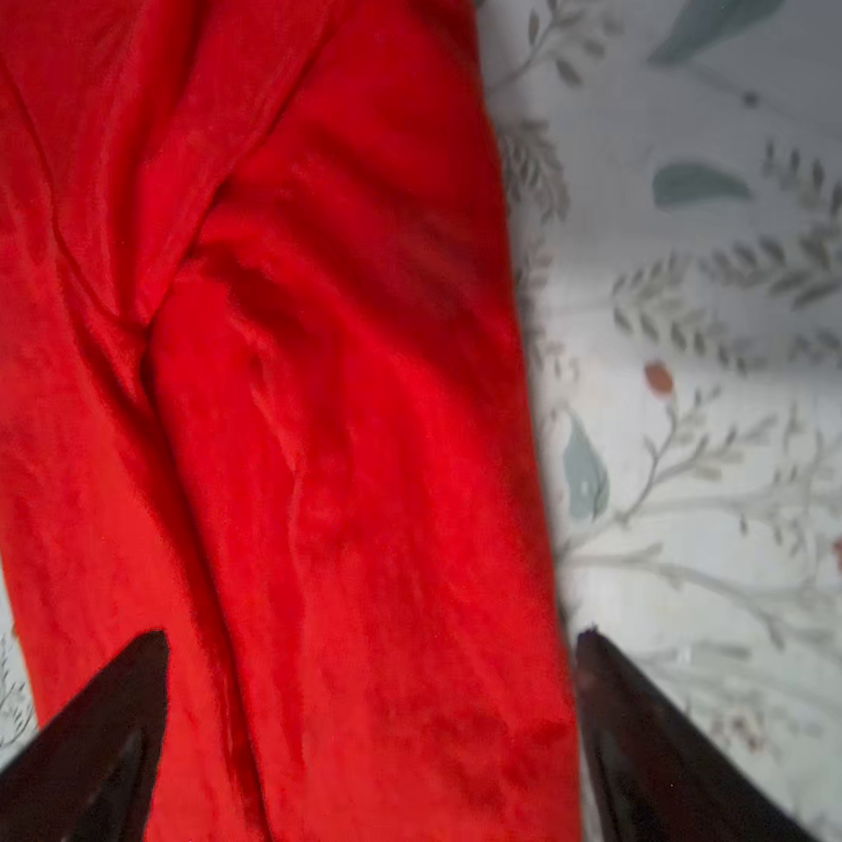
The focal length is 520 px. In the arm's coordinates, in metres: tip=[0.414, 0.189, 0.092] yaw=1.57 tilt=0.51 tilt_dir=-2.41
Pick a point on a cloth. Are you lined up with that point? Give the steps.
Cloth: at (188, 96)
Spot straight below the gripper: (445, 521)
Offset right in the picture ≈ -0.082 m
Offset up in the picture ≈ 0.123 m
Picture right, in the arm's axes = (cos(yaw), sin(yaw)) = (cos(1.57), sin(1.57)) = (0.001, 1.000)
Picture up, in the arm's axes = (-sin(yaw), cos(yaw)) = (-1.000, 0.001)
Move = offset right × picture right + offset up × picture up = -0.082 × (0.001, 1.000) + 0.123 × (-1.000, 0.001) = (-0.123, -0.082) m
Target = tip + move = (0.414, 0.189) + (-0.123, -0.082) = (0.291, 0.107) m
Distance to move = √((-0.123)² + (-0.082)²) = 0.148 m
Lined up (within 0.02 m)? 0.148 ≥ 0.02, so no
